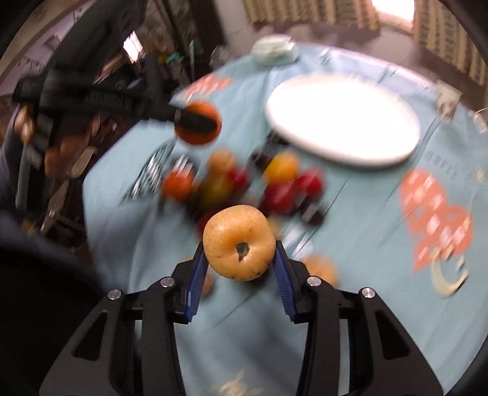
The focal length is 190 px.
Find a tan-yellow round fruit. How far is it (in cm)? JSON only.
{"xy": [239, 242], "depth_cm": 10.8}
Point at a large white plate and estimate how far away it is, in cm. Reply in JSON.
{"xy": [348, 120], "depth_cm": 24.9}
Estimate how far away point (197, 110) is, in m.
0.153
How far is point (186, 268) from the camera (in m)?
0.089
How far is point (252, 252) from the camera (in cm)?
10.7
